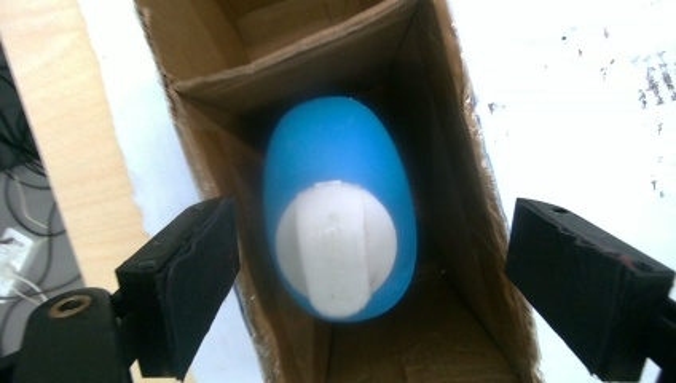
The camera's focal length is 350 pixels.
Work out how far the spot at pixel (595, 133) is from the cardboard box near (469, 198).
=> 0.210m.
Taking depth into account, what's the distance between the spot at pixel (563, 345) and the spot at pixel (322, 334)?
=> 0.220m.
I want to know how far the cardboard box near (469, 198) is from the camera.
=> 0.136m.
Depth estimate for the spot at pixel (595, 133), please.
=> 0.273m.
